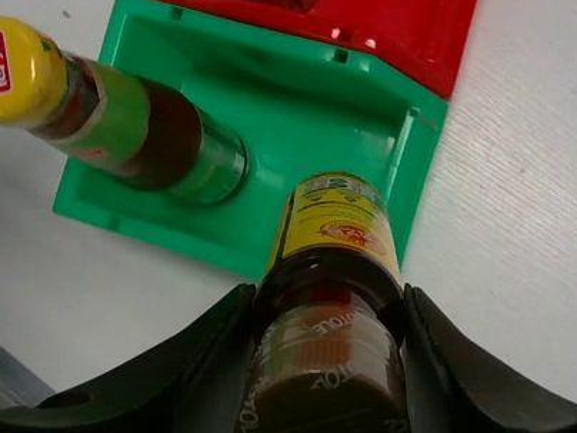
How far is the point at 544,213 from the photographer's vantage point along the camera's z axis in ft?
1.045

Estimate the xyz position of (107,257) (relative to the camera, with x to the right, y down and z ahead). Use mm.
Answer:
(-117, 28, 382)

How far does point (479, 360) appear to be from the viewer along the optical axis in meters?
0.090

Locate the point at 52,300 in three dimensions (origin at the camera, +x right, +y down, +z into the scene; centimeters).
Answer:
(-15.6, 5.7, 39.0)

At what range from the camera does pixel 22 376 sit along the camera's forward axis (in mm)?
392

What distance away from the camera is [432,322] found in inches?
4.31

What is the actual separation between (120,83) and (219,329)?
145 millimetres

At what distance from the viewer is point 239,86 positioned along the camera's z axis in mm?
365

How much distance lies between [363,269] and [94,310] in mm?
300

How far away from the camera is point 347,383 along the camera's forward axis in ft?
0.279

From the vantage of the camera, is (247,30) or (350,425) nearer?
(350,425)

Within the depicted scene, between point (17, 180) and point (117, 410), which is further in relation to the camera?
point (17, 180)

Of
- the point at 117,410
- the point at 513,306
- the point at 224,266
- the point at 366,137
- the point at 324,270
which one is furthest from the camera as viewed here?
the point at 366,137

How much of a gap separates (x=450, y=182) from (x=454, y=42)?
8.2cm

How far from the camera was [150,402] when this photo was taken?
7.4 cm

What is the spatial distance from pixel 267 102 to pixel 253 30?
7.8cm

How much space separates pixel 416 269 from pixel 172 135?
166 mm

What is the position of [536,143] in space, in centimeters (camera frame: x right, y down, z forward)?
(14.9, -4.4, 32.2)

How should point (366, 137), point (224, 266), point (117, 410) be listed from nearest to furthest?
point (117, 410) → point (224, 266) → point (366, 137)

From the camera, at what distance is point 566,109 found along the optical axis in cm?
31.9

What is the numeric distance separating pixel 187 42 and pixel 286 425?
0.888ft

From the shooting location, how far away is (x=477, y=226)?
327mm

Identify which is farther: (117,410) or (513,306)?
(513,306)
